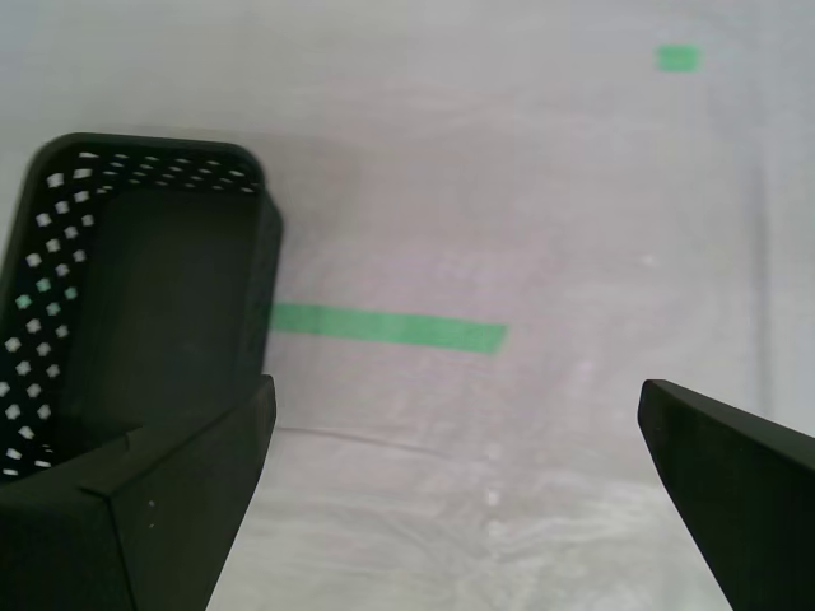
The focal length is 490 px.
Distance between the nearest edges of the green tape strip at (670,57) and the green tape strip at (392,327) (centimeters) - 21.6 cm
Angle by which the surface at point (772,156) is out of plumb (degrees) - 90°
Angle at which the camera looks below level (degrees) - 78°
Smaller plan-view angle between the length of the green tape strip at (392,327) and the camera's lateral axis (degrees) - 6°
